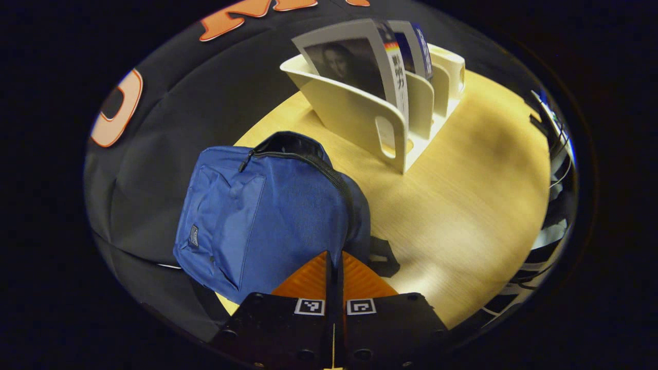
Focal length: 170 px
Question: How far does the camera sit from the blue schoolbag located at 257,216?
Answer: The blue schoolbag located at 257,216 sits about 20.1 cm away.

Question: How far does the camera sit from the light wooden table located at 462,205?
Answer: The light wooden table located at 462,205 sits about 16.9 cm away.

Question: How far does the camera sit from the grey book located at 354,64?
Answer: The grey book located at 354,64 sits about 14.3 cm away.

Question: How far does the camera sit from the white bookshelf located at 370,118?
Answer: The white bookshelf located at 370,118 sits about 16.6 cm away.

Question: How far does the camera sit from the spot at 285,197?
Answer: The spot at 285,197 sits about 19.1 cm away.

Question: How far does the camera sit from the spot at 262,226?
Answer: The spot at 262,226 sits about 19.2 cm away.

